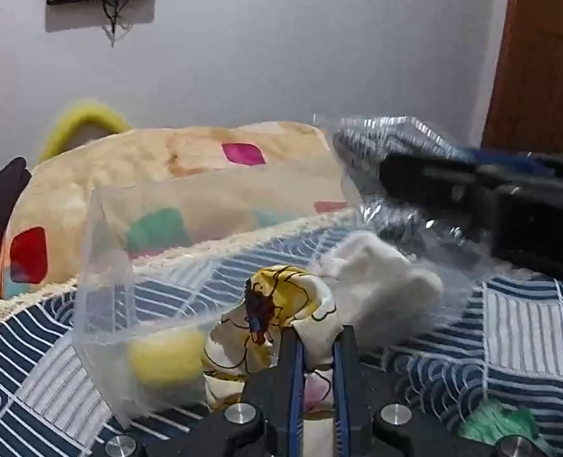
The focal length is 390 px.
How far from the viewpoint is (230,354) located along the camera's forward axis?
0.137 meters

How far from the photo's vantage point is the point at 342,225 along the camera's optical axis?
37.5 centimetres

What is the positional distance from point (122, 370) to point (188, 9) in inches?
56.51

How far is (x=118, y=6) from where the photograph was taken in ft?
3.780

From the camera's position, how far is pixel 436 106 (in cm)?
198.2

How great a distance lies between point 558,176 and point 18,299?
0.398m

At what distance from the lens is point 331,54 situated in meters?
1.596

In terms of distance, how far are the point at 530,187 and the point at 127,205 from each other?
0.924 ft

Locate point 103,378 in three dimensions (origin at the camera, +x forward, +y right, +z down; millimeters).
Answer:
(171, -91, 73)

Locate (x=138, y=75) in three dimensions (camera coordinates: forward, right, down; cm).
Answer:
(131.9, -54.7, -57.1)

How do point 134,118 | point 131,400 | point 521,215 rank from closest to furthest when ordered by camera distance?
point 521,215, point 131,400, point 134,118

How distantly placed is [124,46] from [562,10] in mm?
2082

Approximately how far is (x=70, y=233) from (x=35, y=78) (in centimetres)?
99.8

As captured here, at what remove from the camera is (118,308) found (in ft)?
0.790

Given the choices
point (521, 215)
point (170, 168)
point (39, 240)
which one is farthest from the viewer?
point (170, 168)

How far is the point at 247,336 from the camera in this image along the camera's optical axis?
0.137 metres

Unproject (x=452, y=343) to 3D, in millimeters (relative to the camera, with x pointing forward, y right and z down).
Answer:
(247, 119, 81)

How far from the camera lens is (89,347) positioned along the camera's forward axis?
158 mm

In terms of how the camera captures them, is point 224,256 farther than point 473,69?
No

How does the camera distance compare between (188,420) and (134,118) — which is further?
(134,118)

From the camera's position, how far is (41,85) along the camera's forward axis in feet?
3.824

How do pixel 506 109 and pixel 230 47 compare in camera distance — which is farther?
pixel 506 109

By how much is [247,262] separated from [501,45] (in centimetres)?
228.4
